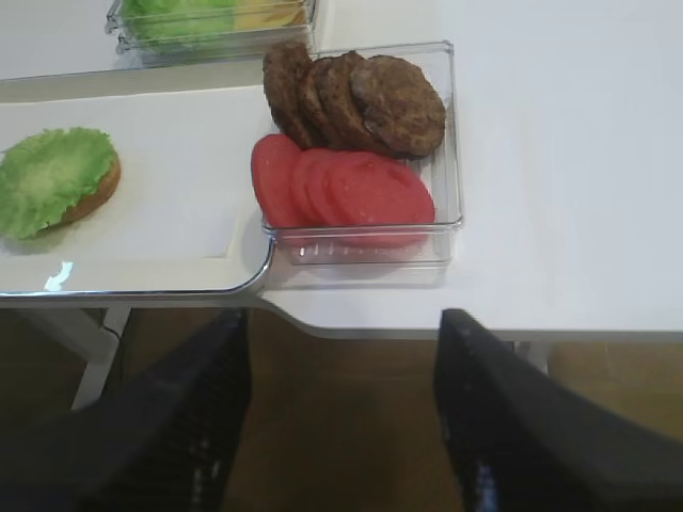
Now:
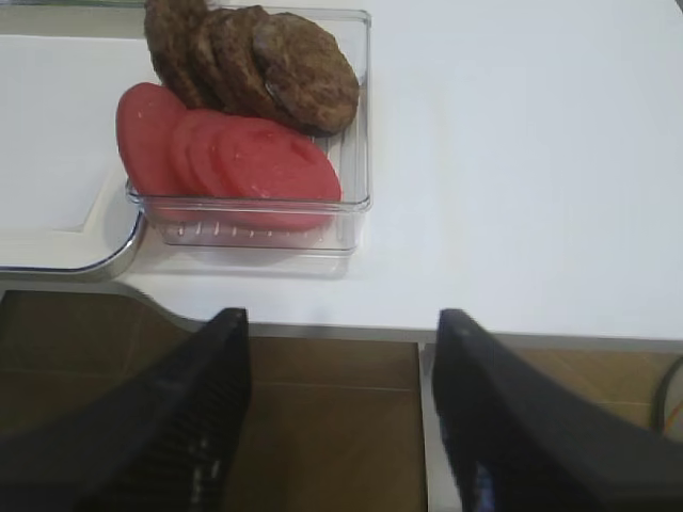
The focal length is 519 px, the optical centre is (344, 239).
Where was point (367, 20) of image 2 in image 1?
[450, 50]
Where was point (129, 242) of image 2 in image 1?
[265, 266]
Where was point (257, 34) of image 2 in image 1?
[355, 80]
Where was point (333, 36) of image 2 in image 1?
[419, 67]
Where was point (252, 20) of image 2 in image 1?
[349, 66]
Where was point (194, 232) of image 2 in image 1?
[313, 252]
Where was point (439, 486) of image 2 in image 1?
hidden
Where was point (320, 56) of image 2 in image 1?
[409, 88]
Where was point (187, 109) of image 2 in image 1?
[301, 150]
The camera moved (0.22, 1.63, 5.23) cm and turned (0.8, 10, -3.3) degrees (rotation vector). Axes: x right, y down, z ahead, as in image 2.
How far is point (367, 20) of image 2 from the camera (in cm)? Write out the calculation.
Same point in image 1: (450, 50)
Lens distortion: small
Corrected for the turn = (450, 50) rotated by (-0.8, -10, 3.3) degrees = (368, 66)
Shift in y = 66 - 20 = 46 px
Pixels from centre = 66 - 239 = -173 px
Depth = (focal length * move down - pixels from centre * move ahead) / shift = (519 * 1.63 - (-173) * 5.23) / 46 = (845.97 - (-904.79)) / 46 = 1750.76 / 46 = 38.1 cm
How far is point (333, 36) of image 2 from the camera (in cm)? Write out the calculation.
Same point in image 1: (419, 67)
Lens distortion: small
Corrected for the turn = (419, 67) rotated by (-0.8, -10, 3.3) degrees = (337, 79)
Shift in y = 79 - 36 = 43 px
Pixels from centre = 79 - 239 = -160 px
Depth = (focal length * move down - pixels from centre * move ahead) / shift = (519 * 1.63 - (-160) * 5.23) / 43 = (845.97 - (-836.8)) / 43 = 1682.77 / 43 = 39.1 cm
